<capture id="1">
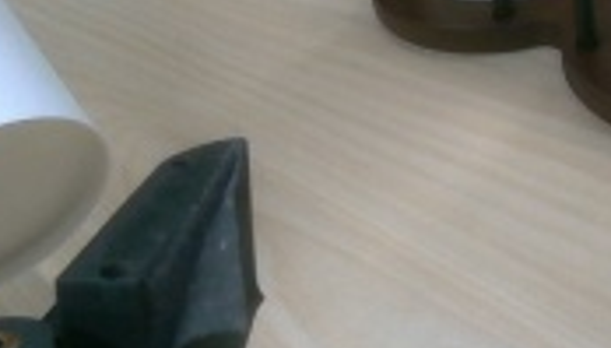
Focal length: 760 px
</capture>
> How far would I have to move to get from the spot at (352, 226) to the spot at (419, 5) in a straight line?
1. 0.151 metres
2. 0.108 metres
2
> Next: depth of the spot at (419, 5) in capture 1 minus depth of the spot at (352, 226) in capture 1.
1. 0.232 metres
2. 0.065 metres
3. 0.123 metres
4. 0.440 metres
2
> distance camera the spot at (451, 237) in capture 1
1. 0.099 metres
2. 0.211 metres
2
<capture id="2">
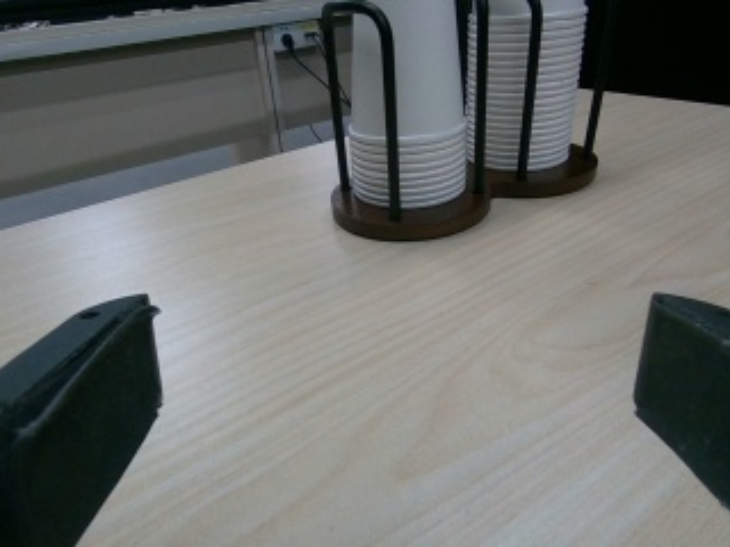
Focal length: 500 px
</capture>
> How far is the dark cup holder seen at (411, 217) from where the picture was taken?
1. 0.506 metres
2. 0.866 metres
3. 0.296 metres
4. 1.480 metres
3
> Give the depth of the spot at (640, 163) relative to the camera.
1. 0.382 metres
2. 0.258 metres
1
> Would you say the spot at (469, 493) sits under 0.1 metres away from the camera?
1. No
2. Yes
1
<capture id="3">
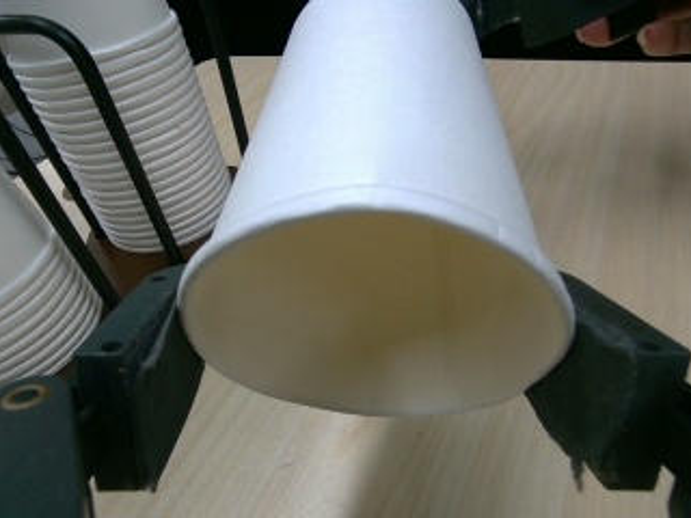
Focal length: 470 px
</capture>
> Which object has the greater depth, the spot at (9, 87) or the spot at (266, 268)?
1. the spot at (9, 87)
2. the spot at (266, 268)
1
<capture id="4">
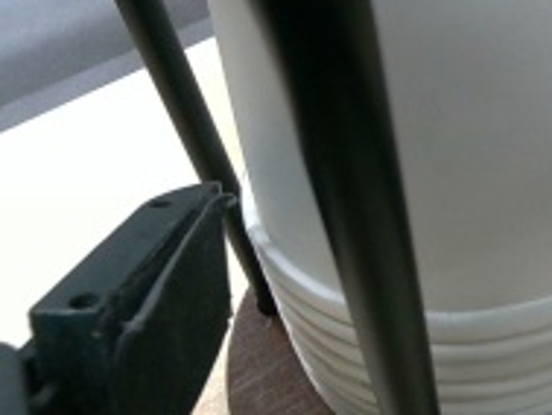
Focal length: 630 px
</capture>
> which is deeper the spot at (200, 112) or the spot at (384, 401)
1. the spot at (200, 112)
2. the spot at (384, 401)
1
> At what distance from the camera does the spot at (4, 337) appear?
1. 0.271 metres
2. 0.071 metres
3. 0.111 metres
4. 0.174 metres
4
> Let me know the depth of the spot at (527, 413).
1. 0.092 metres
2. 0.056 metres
1
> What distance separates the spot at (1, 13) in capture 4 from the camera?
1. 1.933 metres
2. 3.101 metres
1
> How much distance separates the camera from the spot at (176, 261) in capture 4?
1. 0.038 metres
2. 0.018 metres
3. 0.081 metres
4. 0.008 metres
3
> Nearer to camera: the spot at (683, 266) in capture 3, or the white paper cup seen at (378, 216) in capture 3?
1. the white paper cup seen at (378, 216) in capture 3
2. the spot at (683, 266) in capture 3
1
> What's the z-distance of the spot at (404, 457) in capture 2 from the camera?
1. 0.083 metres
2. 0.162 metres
2
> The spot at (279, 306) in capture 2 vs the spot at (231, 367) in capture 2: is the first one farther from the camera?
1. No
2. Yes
2
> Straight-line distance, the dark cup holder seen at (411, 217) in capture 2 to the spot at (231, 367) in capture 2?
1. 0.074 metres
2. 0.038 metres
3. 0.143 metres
3
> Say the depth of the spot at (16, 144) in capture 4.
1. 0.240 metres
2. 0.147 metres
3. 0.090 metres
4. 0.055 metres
1
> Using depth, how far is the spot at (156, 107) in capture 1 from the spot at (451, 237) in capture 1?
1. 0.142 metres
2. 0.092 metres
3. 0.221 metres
1
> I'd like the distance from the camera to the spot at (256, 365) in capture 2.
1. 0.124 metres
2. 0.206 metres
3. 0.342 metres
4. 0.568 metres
2
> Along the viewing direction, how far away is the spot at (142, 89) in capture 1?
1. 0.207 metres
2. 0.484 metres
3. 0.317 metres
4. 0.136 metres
3
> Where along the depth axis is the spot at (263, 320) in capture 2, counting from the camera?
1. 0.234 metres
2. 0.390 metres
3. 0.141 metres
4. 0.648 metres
1
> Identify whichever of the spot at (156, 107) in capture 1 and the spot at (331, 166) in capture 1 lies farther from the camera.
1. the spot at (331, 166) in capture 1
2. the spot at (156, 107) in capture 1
2
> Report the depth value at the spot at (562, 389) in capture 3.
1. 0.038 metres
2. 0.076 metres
2
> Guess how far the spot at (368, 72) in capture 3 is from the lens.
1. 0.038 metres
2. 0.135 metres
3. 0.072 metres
3
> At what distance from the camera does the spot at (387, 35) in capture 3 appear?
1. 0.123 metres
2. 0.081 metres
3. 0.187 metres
2
